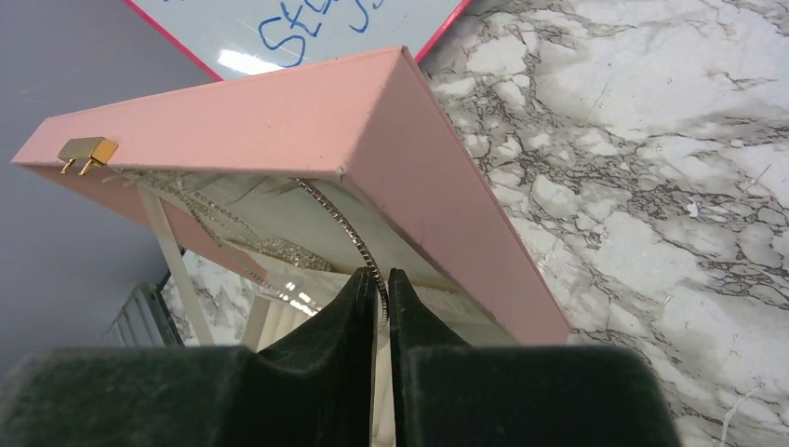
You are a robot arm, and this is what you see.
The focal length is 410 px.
To centre the gold clasp in a zoomed-in view, which direction should the image itself be dragged, left or right?
A: right
B: left
Answer: A
If the two vertical halves of the frame changed places, would the gold clasp be found to the right of the centre line?
A: no
B: yes
Answer: B
